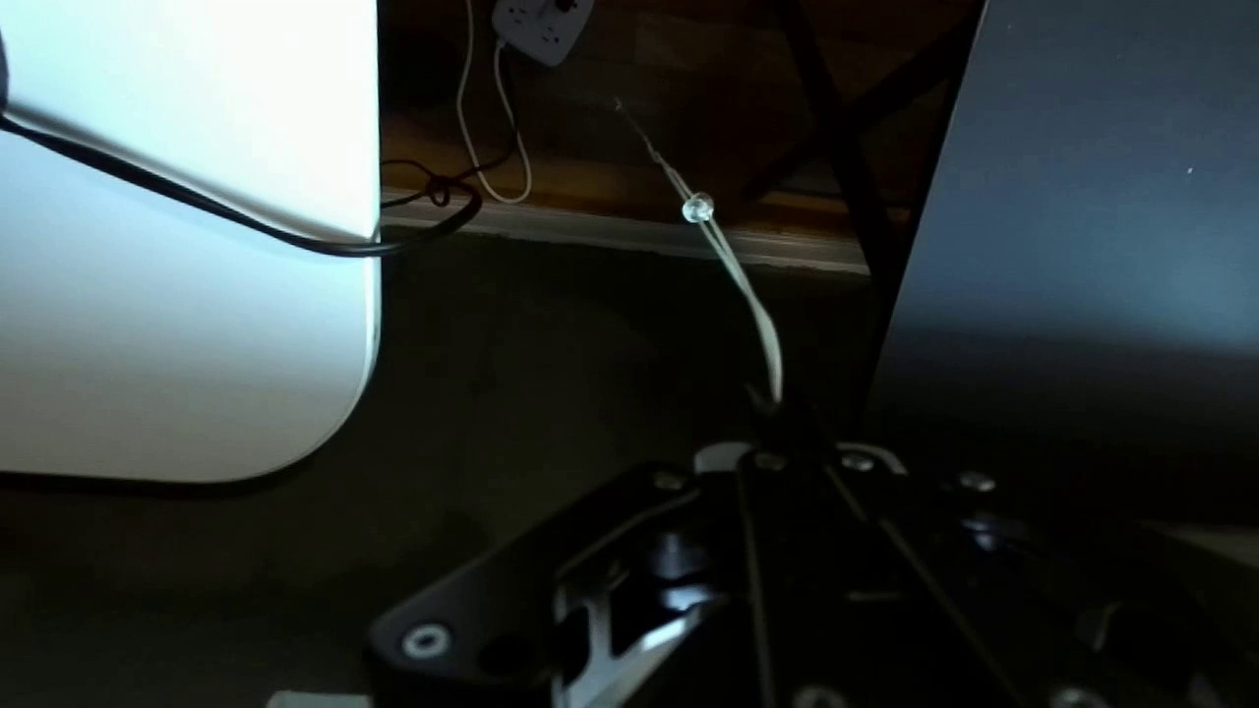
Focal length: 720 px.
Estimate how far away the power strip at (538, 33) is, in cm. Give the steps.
Real span ≈ 9.8 cm
Edges: (498, 33), (578, 33)
Span in pixels = 578 - 498 = 80 px
Depth = focal length × real span / span in pixels = 720 × 9.8 / 80 = 88.2 cm
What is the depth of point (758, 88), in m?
0.956
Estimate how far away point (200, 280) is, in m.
0.274
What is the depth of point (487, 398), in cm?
50.2
